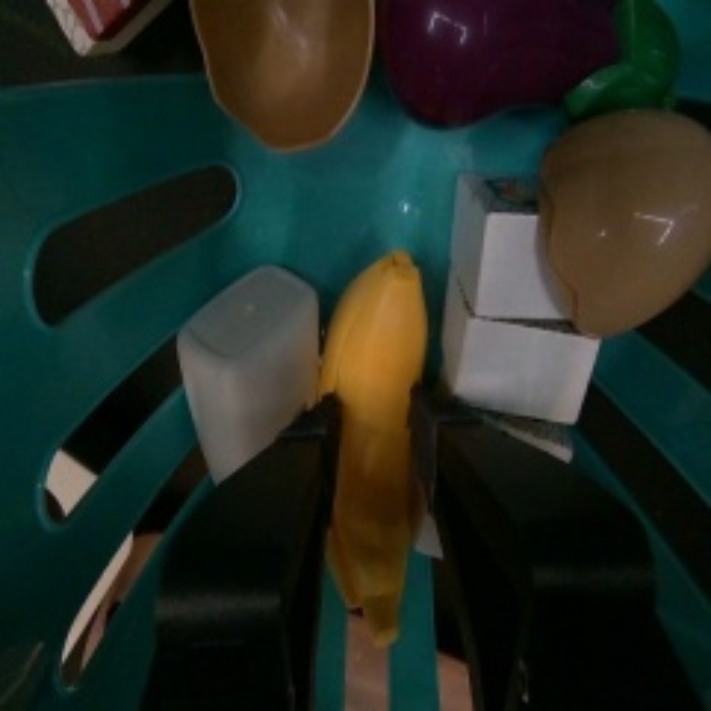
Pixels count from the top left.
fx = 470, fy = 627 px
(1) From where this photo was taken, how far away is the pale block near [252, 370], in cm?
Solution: 12.5 centimeters
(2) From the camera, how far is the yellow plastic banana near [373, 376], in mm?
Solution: 136 millimeters
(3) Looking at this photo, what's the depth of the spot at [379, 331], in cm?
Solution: 13.5 centimeters
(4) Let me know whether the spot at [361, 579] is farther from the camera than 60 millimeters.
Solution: yes
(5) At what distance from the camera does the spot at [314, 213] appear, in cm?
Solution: 15.4 centimeters
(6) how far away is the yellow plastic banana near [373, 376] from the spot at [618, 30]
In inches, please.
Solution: 3.6 inches
